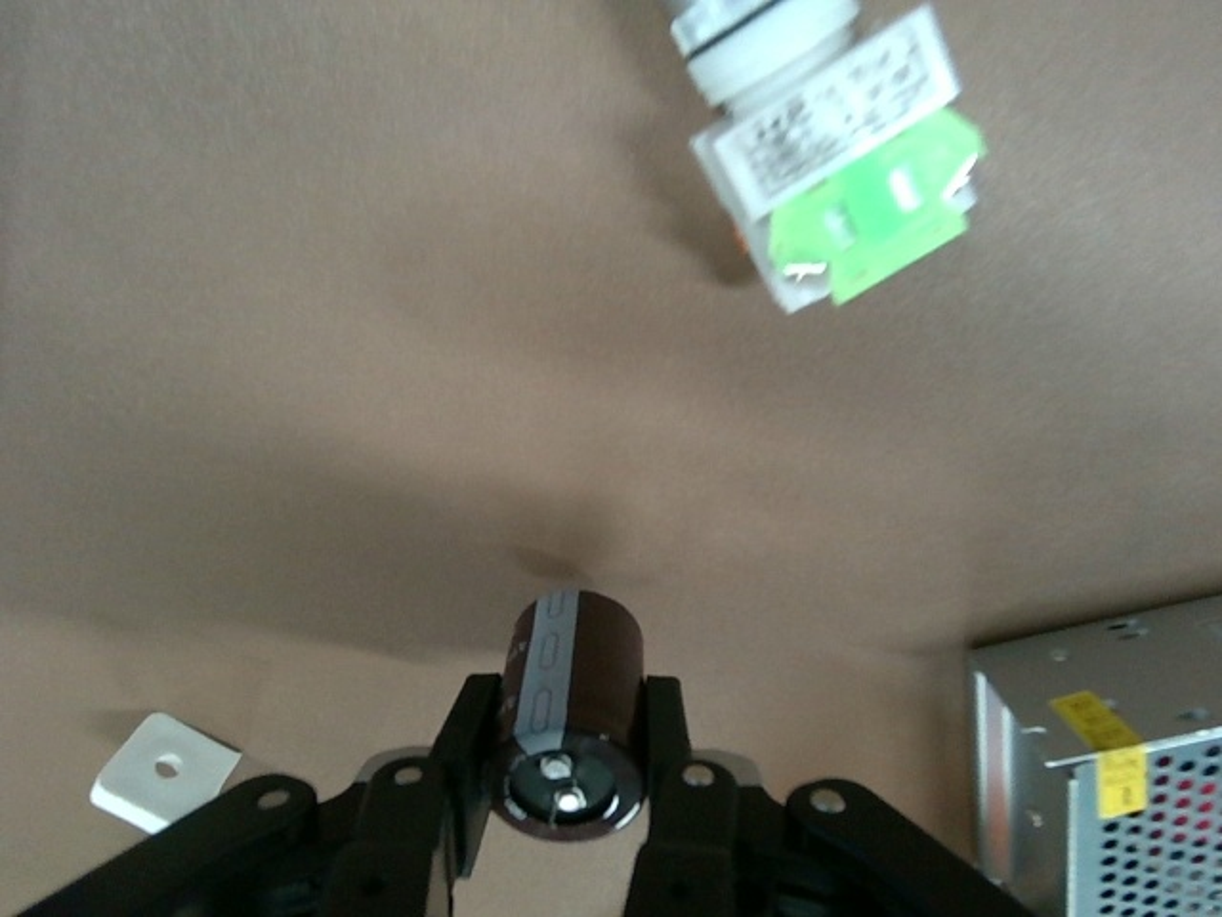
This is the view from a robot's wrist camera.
**Question:** Quick one: depth of the capacitor (cm)? Just the number.
**Answer:** 13.0

**Question:** Quick check: width of the capacitor (cm)? Just the number.
**Answer:** 2.5

**Question:** If you measured the capacitor with a tape, what would you get along its longest side (cm)? Just the number.
**Answer:** 4.9

